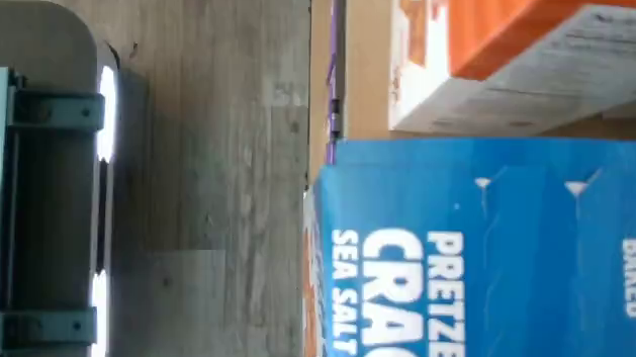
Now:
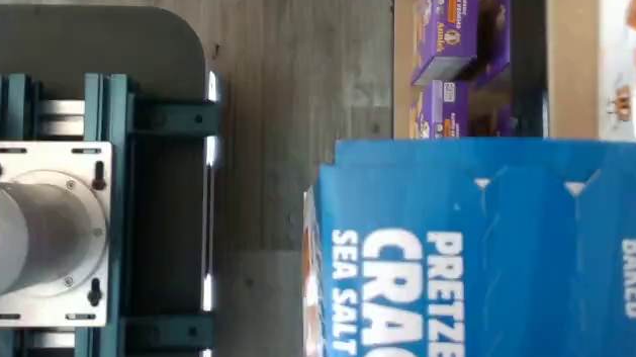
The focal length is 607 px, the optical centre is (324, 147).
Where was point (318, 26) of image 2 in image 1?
[238, 26]
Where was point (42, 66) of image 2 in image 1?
out of view
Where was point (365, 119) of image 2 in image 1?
[284, 118]
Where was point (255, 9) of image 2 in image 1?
[174, 8]
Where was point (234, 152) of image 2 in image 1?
[152, 151]
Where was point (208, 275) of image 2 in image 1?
[103, 272]
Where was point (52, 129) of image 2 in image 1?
out of view
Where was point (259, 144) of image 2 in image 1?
[177, 143]
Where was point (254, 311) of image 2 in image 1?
[170, 311]
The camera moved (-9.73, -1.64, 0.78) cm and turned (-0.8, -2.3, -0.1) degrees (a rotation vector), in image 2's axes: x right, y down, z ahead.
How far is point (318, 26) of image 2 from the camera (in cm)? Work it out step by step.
Same point in image 1: (238, 26)
Lens distortion: small
With the camera's turn undone = (238, 26) rotated by (0.8, 2.3, 0.1) degrees = (263, 18)
Disparity in x = 263 − 318 = -55 px
Pixels from centre = 263 − 324 = -61 px
Depth = (focal length × move right − pixels from centre × move ahead) / disparity = (607 × (-9.73) − (-61) × 0.78) / (-55) = (-5906.11 − (-47.58)) / (-55) = -5858.53 / (-55) = 106.5 cm
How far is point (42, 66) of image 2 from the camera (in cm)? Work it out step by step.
Same point in image 1: out of view, so can't triangulate
Depth by eye ≈ 70.5 cm
